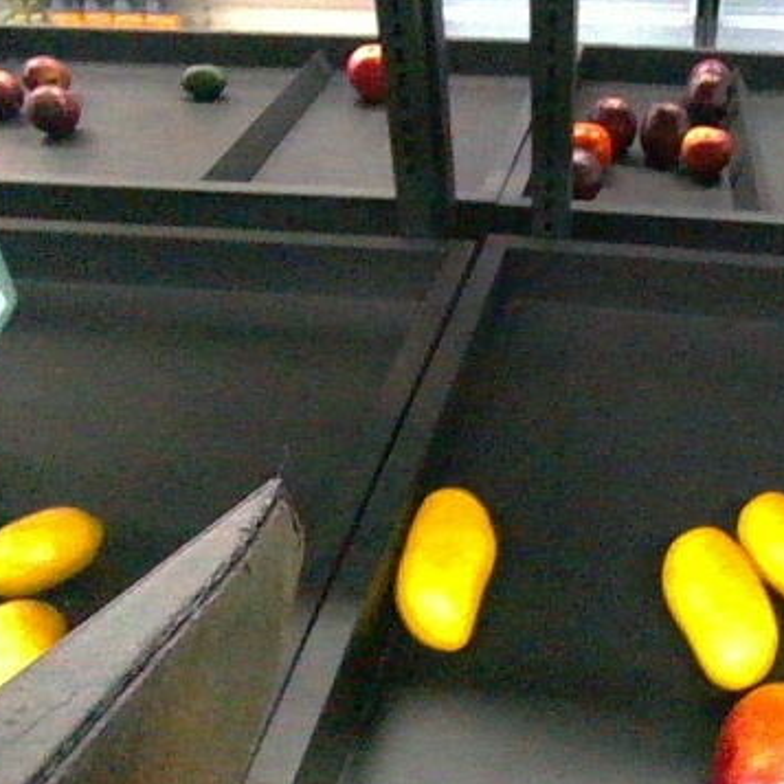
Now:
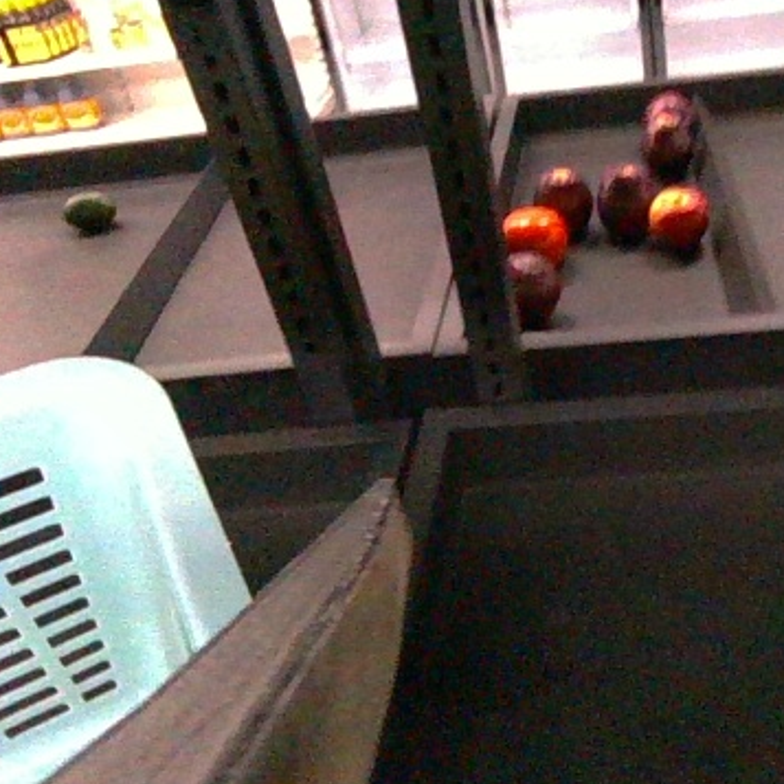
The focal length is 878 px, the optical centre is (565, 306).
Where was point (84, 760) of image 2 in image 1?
on the gripper
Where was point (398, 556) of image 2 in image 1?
on the gripper
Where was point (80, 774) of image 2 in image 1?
on the gripper
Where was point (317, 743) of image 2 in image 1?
on the gripper
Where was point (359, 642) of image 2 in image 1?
on the gripper
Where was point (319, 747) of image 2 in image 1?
on the gripper
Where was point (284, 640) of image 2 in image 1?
on the gripper
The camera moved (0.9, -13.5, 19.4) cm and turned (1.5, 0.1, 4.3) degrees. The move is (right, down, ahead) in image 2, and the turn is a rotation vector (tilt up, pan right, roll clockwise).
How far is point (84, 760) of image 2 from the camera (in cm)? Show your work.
In image 1: it moves with the camera, so can't triangulate
Depth by eye ~ 6.1 cm
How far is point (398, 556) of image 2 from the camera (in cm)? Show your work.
In image 1: it moves with the camera, so can't triangulate
Depth by eye ~ 9.5 cm
